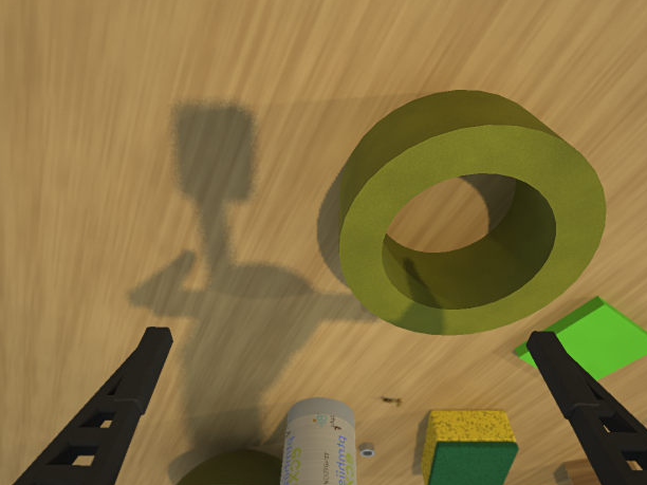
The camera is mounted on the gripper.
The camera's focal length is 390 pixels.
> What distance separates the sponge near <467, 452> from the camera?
31.1 centimetres
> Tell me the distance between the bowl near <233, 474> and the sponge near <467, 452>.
19.4 centimetres
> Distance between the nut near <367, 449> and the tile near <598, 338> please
21.7 centimetres
